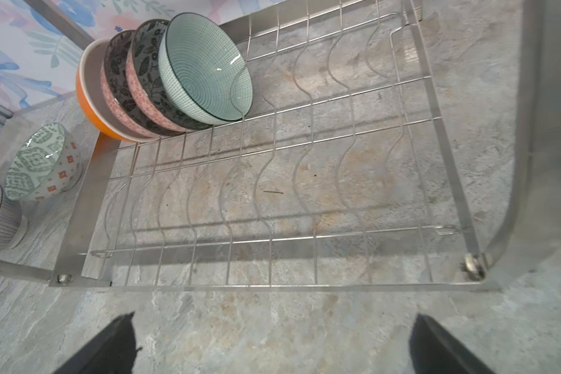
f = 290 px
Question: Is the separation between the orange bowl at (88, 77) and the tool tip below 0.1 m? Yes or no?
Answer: No

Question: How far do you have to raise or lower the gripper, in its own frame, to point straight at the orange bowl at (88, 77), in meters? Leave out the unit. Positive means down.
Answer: -0.025

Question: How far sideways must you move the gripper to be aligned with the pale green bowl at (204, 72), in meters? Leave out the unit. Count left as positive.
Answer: 0.073

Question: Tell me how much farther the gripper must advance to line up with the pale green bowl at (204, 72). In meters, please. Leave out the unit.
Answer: 0.278

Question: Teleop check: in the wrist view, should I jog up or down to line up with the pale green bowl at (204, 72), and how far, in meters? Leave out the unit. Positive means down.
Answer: -0.025

